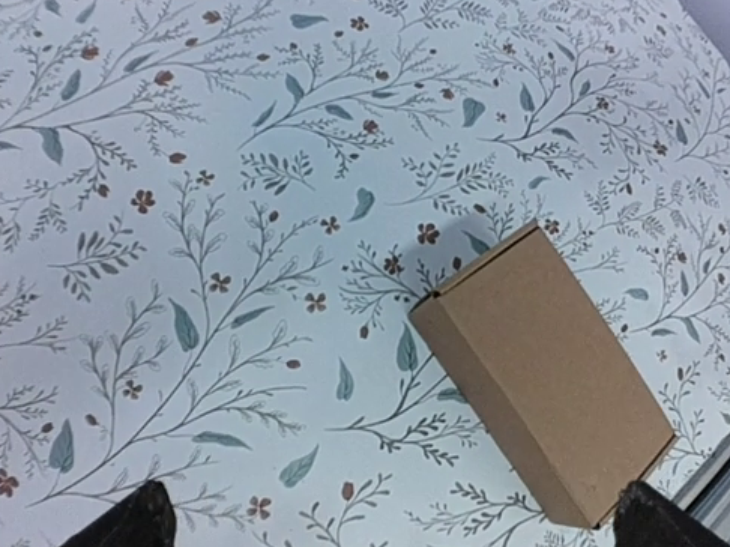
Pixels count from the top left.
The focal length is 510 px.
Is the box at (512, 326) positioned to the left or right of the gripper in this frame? Right.
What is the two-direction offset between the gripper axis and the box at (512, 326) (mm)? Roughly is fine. Right by 69 mm, down by 74 mm.
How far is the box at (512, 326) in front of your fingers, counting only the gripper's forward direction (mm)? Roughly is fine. ~188 mm.
